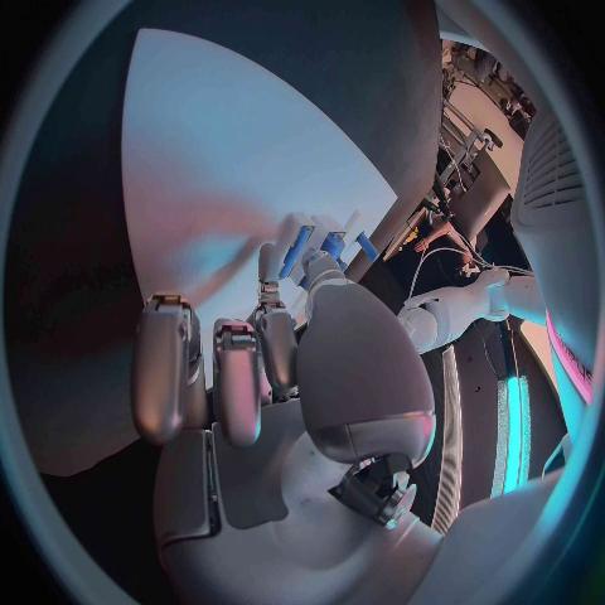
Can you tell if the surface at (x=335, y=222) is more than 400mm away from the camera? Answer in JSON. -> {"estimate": false}
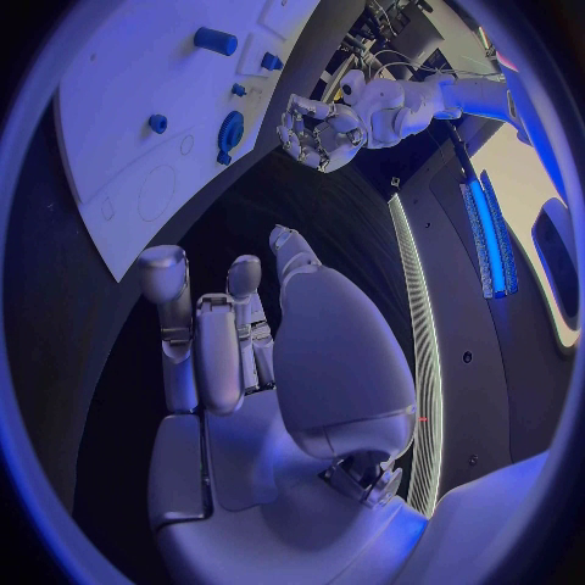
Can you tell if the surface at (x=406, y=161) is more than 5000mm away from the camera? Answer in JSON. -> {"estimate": false}
